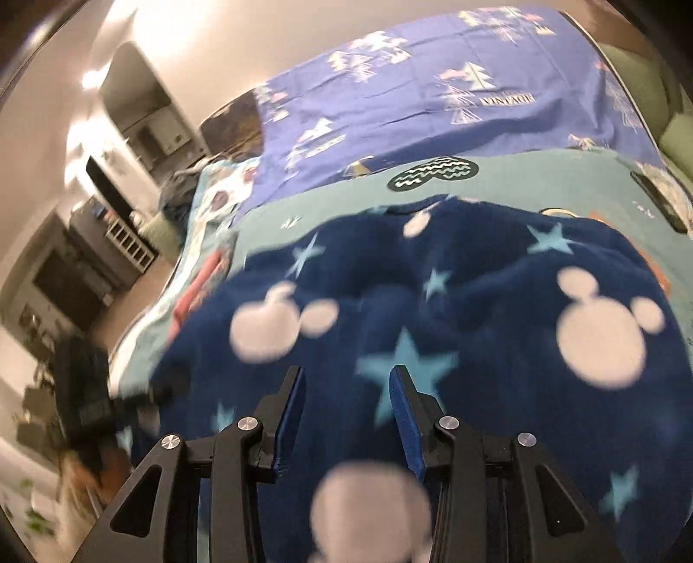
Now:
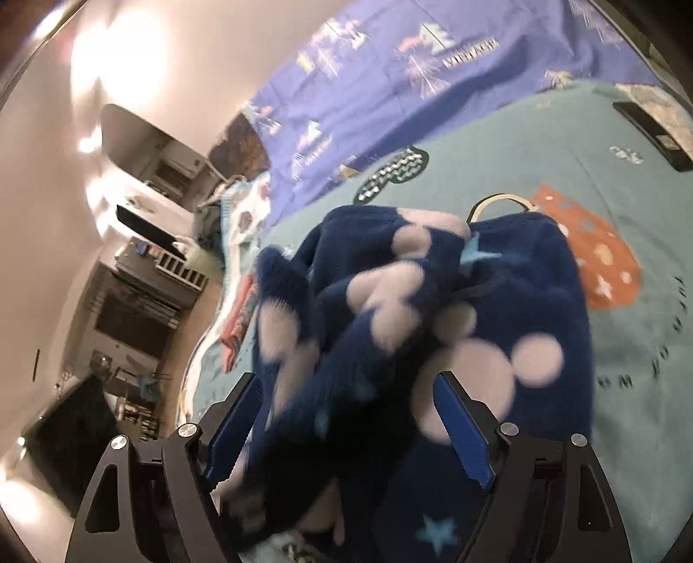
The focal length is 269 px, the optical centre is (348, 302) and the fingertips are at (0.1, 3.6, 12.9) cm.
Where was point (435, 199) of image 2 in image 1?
[497, 198]
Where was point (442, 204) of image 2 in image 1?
[508, 203]
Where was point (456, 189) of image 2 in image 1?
[513, 196]
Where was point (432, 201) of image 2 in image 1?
[496, 199]
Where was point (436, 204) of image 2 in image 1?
[503, 202]
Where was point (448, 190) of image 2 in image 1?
[506, 195]
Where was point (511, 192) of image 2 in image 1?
[567, 209]
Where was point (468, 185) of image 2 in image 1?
[523, 196]
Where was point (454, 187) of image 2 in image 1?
[510, 194]
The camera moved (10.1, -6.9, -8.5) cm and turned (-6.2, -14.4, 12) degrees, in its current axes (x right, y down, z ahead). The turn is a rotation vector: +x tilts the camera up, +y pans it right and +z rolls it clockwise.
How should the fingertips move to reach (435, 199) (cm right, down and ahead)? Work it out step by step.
In image 1: (497, 198)
Lens distortion: too large to triangulate
Depth by eye ≈ 29.6 cm
Right of the camera ≈ 10.5 cm
Down from the camera ≈ -12.5 cm
Offset = (right, down, depth) - fingertips = (10.5, -12.5, 29.6) - (0.1, 3.6, 12.9) = (10.4, -16.1, 16.7) cm
Between the fingers? no
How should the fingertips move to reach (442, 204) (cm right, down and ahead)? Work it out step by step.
In image 1: (508, 203)
Lens distortion: too large to triangulate
Depth by eye ≈ 28.4 cm
Right of the camera ≈ 10.9 cm
Down from the camera ≈ -11.4 cm
Offset = (right, down, depth) - fingertips = (10.9, -11.4, 28.4) - (0.1, 3.6, 12.9) = (10.8, -15.0, 15.5) cm
Between the fingers? no
